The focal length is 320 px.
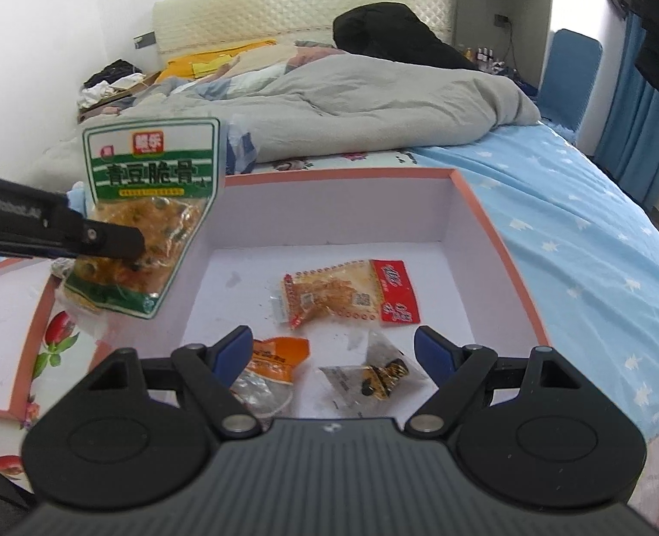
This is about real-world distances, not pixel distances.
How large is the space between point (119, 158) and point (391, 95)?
679mm

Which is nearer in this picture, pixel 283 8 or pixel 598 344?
pixel 598 344

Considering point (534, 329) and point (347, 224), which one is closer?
point (534, 329)

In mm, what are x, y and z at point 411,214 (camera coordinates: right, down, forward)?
(105, -68, 396)

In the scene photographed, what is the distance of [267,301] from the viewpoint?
37.5 cm

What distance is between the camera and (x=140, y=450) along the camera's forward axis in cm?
4.4

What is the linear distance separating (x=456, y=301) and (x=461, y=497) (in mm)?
345

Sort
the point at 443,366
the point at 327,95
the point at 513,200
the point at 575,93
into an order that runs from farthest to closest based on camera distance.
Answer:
the point at 575,93, the point at 327,95, the point at 513,200, the point at 443,366

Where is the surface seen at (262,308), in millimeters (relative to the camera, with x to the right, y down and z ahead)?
(-79, 48, 367)

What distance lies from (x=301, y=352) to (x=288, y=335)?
0.063 meters

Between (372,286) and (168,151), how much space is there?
26.4cm

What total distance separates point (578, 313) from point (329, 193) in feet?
1.170

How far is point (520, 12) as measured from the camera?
1.177 metres

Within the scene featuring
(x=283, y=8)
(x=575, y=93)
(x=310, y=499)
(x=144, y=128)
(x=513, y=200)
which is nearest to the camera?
(x=310, y=499)

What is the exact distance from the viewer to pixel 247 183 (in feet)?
1.206

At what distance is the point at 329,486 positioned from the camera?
0.042 m

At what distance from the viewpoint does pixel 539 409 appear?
0.053 metres

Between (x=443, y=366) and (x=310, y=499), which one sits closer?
(x=310, y=499)

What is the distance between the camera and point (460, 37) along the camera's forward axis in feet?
4.842

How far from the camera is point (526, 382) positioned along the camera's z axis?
0.215 ft

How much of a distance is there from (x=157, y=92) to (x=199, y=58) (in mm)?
622

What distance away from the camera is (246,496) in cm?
3.9

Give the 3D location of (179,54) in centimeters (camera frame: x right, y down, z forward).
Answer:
(-91.0, -127.3, 144.9)
